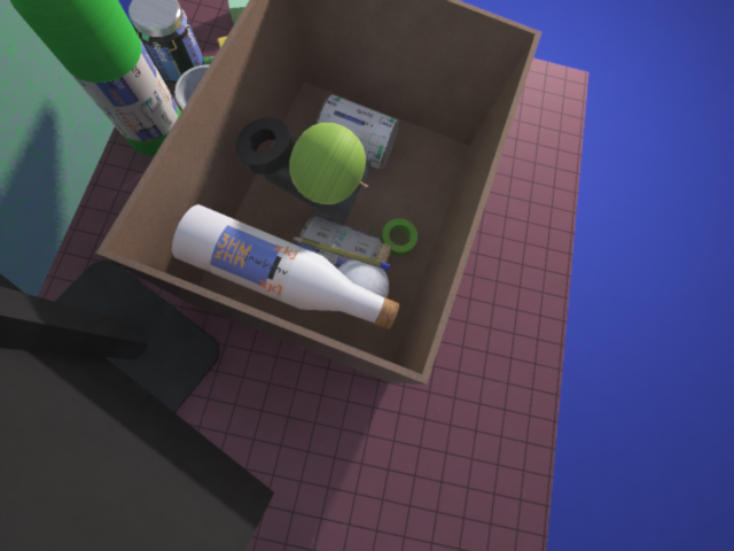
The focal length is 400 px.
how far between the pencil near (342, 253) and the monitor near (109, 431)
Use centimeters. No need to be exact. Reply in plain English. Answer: Looks like 26 cm.
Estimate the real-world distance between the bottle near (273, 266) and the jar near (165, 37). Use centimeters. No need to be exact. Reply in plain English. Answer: Roughly 40 cm in a straight line.
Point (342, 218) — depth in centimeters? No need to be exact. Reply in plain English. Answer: The depth is 49 cm.
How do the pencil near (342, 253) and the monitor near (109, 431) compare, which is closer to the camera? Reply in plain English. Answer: Looks like the monitor.
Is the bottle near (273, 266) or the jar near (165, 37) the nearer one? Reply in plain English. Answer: It looks like the bottle is nearer.
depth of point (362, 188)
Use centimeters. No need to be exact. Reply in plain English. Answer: Close to 61 cm.
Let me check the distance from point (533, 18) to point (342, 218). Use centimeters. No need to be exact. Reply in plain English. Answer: About 183 cm apart.
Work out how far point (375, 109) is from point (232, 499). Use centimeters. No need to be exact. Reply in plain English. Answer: Straight line: 57 cm.
